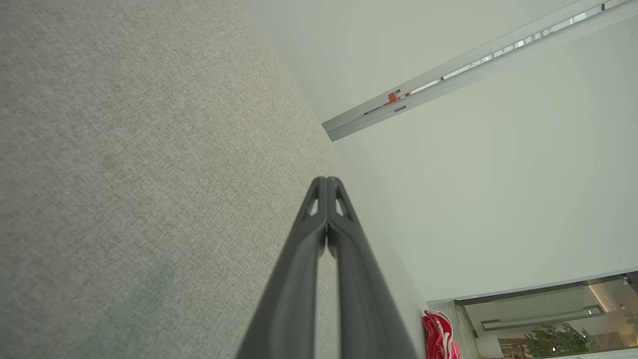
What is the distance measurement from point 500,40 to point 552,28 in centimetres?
11.3

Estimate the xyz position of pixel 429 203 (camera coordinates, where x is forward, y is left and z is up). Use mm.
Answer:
(845, -391, -114)

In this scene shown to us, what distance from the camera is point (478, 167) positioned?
0.74m

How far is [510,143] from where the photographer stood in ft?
2.25

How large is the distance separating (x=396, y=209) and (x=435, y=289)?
495mm

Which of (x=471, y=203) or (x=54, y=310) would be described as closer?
(x=54, y=310)

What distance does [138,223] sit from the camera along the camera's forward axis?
140mm

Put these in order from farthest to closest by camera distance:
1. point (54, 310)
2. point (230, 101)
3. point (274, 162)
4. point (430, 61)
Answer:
point (430, 61) → point (274, 162) → point (230, 101) → point (54, 310)

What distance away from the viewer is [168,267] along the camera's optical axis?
146mm

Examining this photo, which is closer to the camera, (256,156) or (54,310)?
(54,310)

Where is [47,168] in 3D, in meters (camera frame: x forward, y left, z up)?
(0.113, 0.134, 0.001)

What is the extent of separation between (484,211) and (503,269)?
12.88 inches

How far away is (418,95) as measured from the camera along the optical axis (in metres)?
0.67

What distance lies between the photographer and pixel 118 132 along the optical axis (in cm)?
14.5

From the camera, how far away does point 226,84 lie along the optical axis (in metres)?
0.24

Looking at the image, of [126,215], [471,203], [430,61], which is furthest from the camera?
[471,203]

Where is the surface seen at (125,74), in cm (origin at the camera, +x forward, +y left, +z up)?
(16.0, 13.1, 6.6)

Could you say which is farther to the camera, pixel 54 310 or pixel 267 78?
pixel 267 78

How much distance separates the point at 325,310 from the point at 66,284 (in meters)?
0.21

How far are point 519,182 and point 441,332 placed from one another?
1.736 feet

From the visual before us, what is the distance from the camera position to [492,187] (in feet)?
2.52

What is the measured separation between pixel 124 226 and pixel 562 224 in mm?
1151

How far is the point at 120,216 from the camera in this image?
0.13 meters
